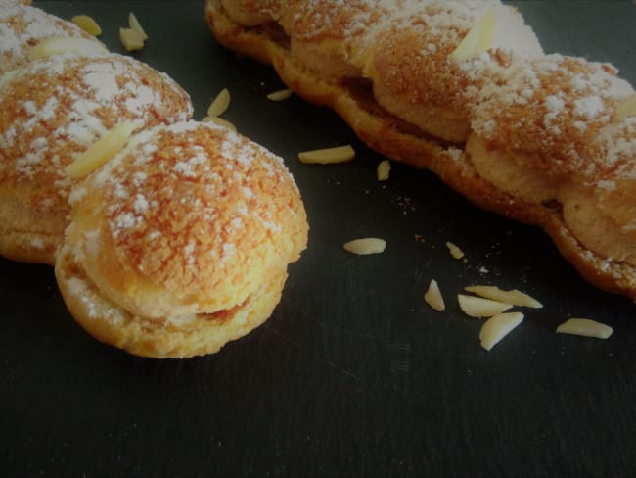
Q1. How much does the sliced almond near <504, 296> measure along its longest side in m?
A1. 0.018 m

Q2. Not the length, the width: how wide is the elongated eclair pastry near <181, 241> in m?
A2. 0.051 m

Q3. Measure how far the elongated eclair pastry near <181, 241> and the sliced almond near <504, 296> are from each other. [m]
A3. 0.075 m

